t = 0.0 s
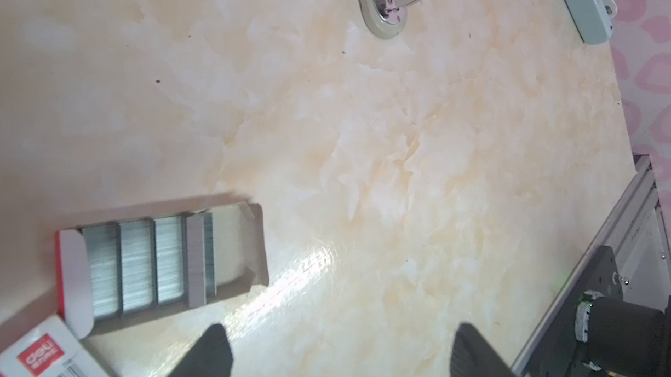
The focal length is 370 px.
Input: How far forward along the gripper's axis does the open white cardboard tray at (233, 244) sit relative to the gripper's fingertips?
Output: Roughly 79mm ahead of the tips.
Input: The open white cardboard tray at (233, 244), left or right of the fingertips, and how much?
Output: About 51mm left, I think.
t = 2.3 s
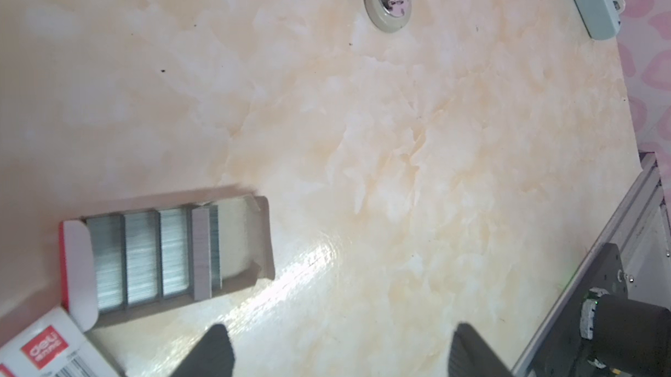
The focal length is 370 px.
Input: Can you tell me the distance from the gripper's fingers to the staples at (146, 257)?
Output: The fingertips are 97mm from the staples at (146, 257).
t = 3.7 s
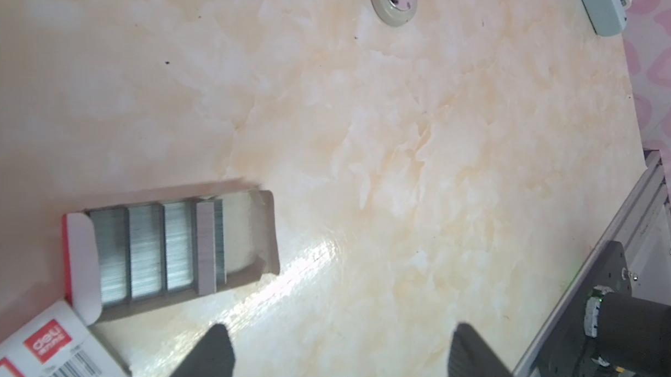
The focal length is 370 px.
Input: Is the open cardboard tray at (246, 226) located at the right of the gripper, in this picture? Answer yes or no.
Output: no
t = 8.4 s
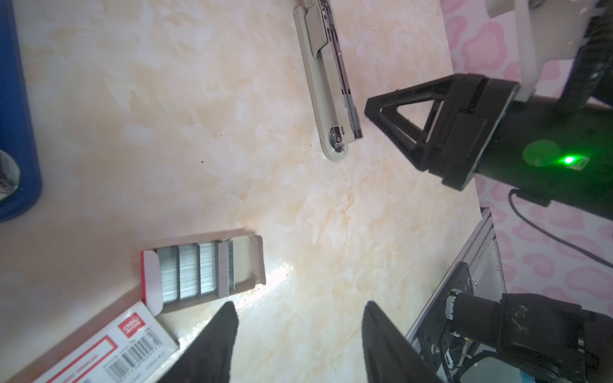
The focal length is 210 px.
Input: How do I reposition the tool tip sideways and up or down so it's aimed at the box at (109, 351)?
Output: The move is 105mm left and 41mm down.
